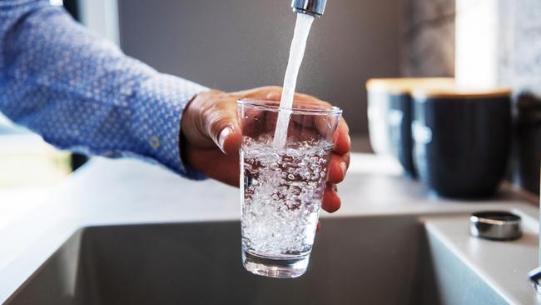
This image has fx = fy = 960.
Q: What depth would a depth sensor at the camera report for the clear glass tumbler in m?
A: About 0.751 metres.
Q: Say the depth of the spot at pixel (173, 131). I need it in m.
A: About 1.025 metres.
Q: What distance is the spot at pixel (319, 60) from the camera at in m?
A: About 0.861 metres.
